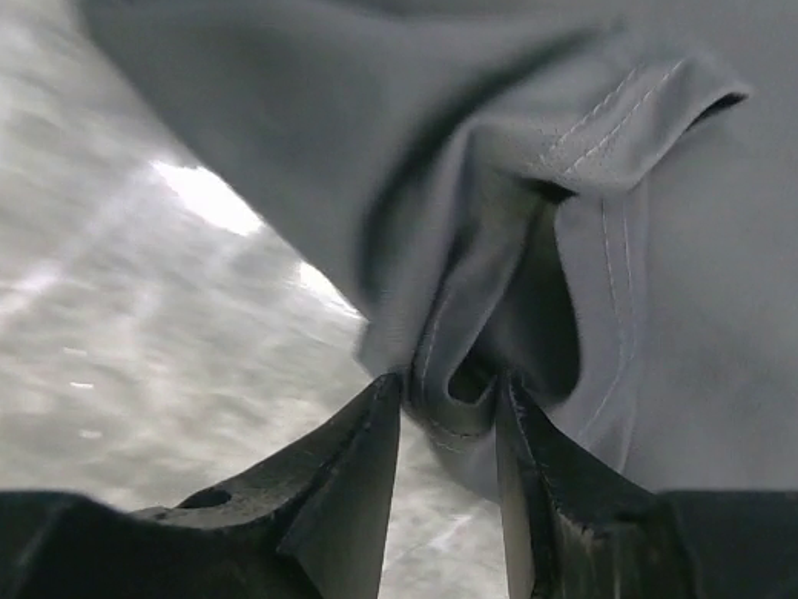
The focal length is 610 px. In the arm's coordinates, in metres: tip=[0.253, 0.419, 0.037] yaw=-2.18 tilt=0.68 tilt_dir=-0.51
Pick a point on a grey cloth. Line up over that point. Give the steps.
Grey cloth: pixel (496, 142)
Going straight down, the gripper lands at: (444, 391)
Error right in the image ≈ 0.013 m
Error up in the image ≈ 0.059 m
Image right, in the arm's axes = (cos(yaw), sin(yaw)) = (cos(-2.18), sin(-2.18)) = (-0.572, -0.820)
Image up, in the arm's axes = (-sin(yaw), cos(yaw)) = (0.820, -0.572)
Move = error right × image right + error up × image up = 0.013 × (-0.572, -0.820) + 0.059 × (0.820, -0.572) = (0.041, -0.044) m
Goal = tip + move = (0.253, 0.419) + (0.041, -0.044) = (0.294, 0.375) m
Distance to move = √(0.041² + (-0.044)²) = 0.060 m
Lined up before moving (within 0.02 m)? 0.060 ≥ 0.02, so no
